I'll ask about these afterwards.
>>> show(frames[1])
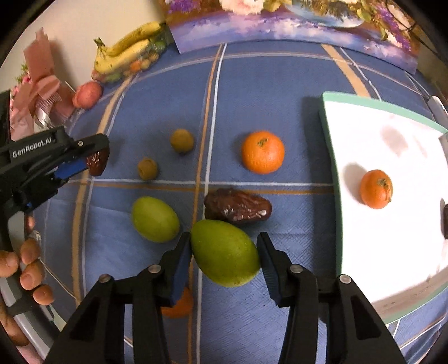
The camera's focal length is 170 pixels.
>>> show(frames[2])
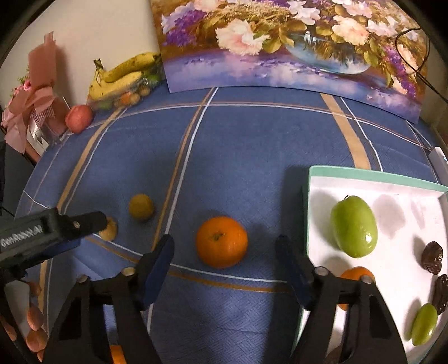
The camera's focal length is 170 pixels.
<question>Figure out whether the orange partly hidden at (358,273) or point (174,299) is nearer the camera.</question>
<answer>the orange partly hidden at (358,273)</answer>
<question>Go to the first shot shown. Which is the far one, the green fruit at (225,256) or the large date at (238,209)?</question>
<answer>the large date</answer>
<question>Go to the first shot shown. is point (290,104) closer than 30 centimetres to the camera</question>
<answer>yes</answer>
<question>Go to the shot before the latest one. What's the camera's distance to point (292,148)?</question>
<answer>15.8 centimetres</answer>
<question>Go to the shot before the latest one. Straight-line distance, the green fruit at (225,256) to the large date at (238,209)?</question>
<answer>4.3 centimetres</answer>
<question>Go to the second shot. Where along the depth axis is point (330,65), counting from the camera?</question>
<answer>19.2 centimetres</answer>
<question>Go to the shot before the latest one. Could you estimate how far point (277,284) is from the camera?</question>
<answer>6.8 centimetres</answer>
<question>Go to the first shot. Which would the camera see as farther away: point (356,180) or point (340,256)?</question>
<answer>point (356,180)</answer>
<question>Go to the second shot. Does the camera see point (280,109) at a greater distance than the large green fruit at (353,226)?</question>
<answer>yes</answer>
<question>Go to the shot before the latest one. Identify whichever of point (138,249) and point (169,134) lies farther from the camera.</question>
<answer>point (169,134)</answer>
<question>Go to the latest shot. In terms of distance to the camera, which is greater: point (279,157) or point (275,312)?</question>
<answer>point (279,157)</answer>
